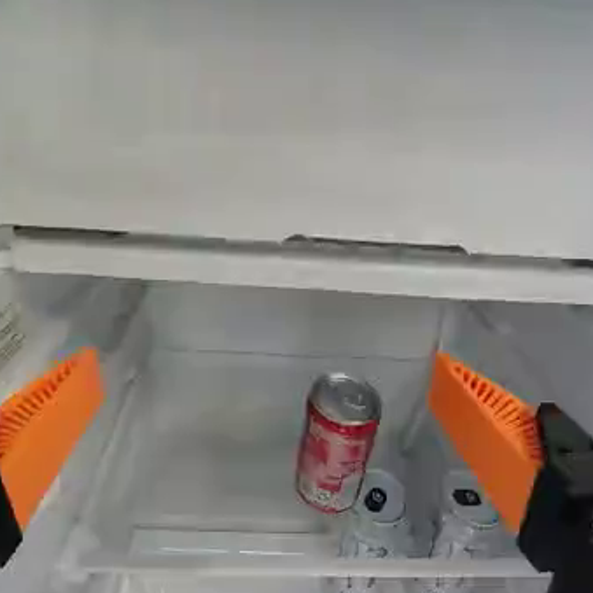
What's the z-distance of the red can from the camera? Roughly 0.312 m.
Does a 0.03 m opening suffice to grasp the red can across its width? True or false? False.
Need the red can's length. Roughly 0.114 m.
